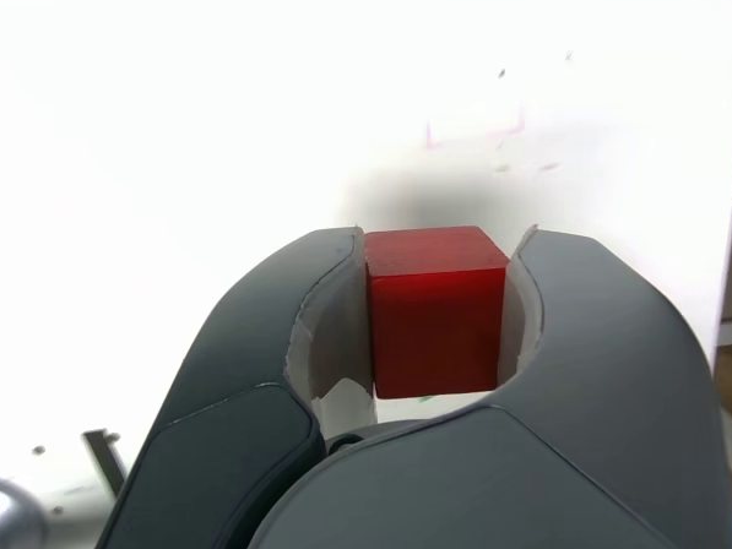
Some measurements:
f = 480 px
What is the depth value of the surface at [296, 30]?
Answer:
28.9 cm
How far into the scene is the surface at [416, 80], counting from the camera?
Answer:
30.2 cm
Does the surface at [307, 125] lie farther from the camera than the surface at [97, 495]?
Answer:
no
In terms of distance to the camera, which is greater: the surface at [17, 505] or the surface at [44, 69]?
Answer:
the surface at [17, 505]
